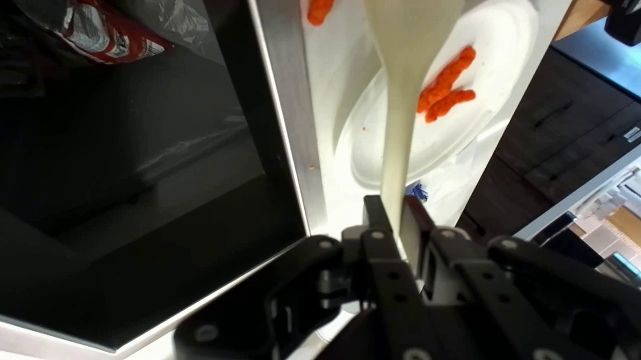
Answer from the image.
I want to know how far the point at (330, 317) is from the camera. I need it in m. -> 0.122 meters.
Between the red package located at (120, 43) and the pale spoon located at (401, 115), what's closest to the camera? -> The pale spoon.
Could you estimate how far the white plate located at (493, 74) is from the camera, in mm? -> 244 millimeters.
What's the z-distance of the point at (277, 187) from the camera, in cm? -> 29.9 centimeters.
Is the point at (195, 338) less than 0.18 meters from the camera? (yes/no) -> Yes.
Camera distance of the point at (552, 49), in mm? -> 1808 millimeters.
